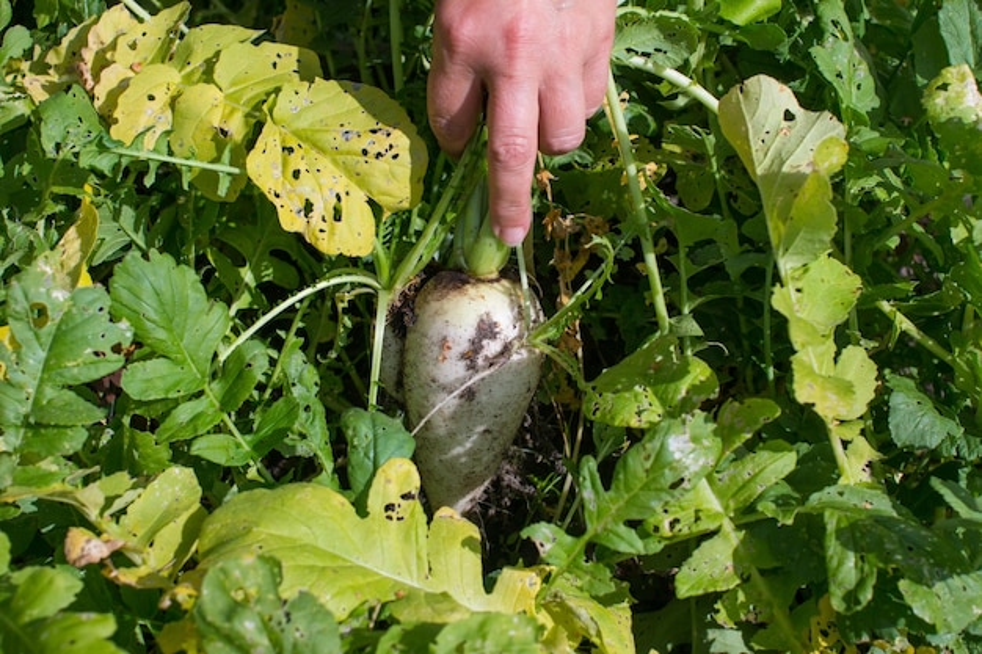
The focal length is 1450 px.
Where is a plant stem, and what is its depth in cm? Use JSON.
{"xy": [639, 207], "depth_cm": 73.5}
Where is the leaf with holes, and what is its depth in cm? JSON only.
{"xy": [786, 163], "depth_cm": 66.4}
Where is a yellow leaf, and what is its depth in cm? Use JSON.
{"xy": [336, 162], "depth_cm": 72.3}
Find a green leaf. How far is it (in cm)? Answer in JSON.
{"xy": [366, 548], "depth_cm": 61.5}
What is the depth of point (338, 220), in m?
0.722
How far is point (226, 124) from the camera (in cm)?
73.0
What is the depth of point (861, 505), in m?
0.637
